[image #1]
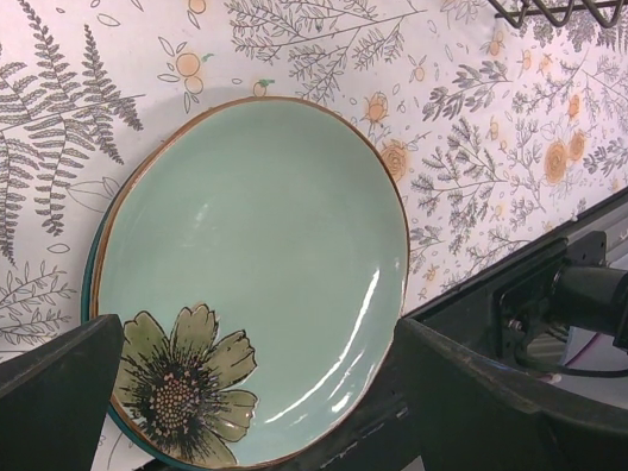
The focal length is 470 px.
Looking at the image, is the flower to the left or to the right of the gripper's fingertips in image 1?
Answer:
left
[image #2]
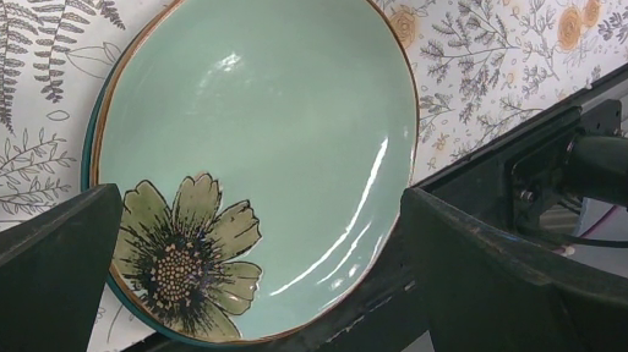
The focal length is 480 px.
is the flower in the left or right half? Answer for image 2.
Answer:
left
